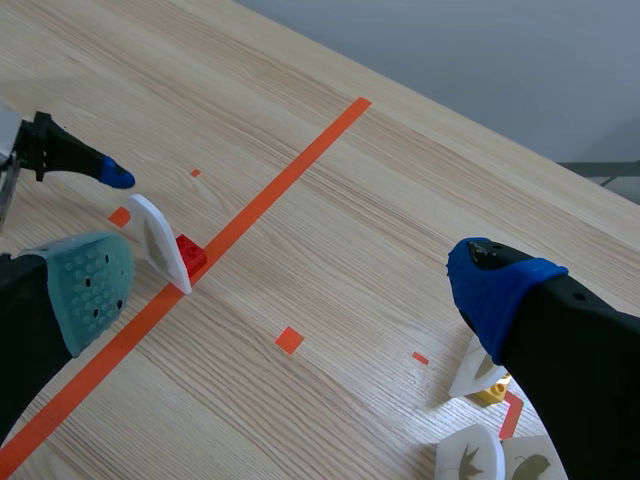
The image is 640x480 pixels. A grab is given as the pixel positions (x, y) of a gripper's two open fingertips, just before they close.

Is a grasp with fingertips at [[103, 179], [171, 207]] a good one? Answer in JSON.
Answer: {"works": false, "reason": "slips"}

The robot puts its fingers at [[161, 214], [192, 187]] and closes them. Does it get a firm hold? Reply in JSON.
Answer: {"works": false, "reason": "finger_hits_object"}

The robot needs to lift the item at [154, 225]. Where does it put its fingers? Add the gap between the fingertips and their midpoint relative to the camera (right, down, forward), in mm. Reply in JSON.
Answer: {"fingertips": [[108, 204], [196, 257]], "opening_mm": 89, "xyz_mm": [-138, -6, 306]}

